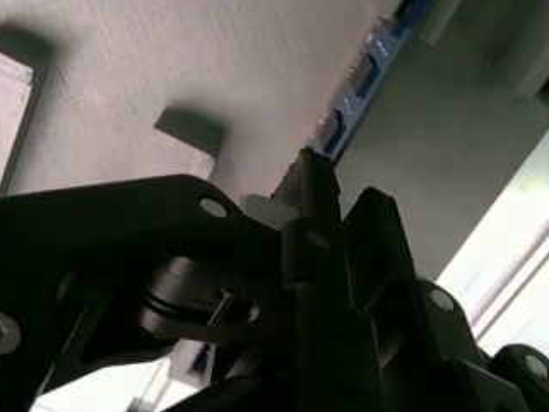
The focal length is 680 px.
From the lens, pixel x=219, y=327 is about 4.2 in away.
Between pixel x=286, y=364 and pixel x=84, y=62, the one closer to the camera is pixel x=286, y=364.
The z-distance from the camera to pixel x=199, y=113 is 6.9 in.
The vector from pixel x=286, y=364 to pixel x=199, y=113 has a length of 4.0 in.
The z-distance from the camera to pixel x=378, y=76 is 5.7 in.
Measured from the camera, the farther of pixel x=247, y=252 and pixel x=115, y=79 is pixel x=115, y=79.
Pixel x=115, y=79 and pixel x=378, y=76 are 2.7 in apart.
